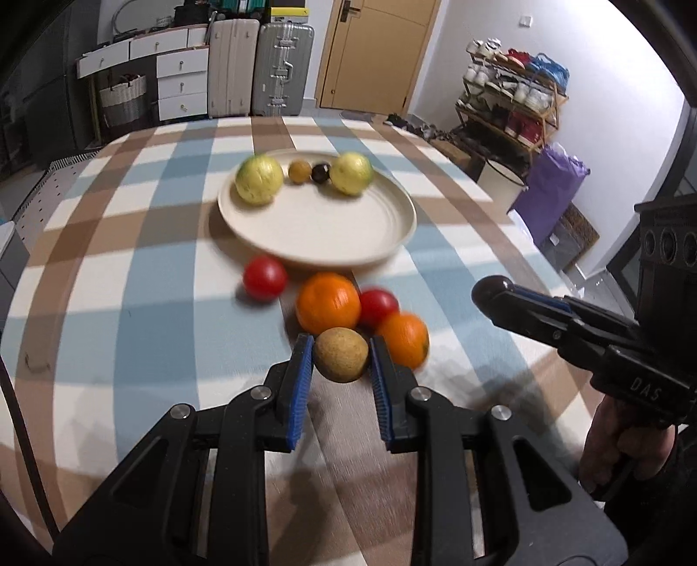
Query: Report the depth value at the point at (146, 371). I need it in centimeters.
Result: 13.3cm
Query: Report the depth value at the point at (538, 423). I need it in centimeters.
Result: 15.6cm
Query: Report the depth value at the point at (365, 115). I need it in centimeters.
Result: 213.5cm
